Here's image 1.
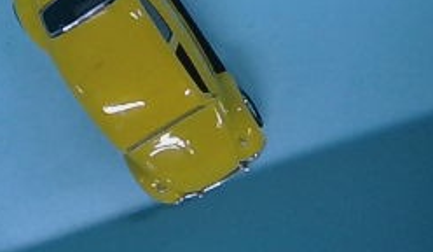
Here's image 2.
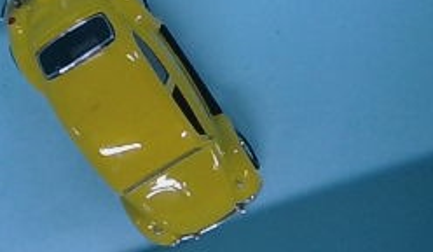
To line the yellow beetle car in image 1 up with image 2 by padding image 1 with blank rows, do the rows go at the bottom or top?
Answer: Top.
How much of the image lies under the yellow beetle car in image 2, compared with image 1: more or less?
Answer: Less.
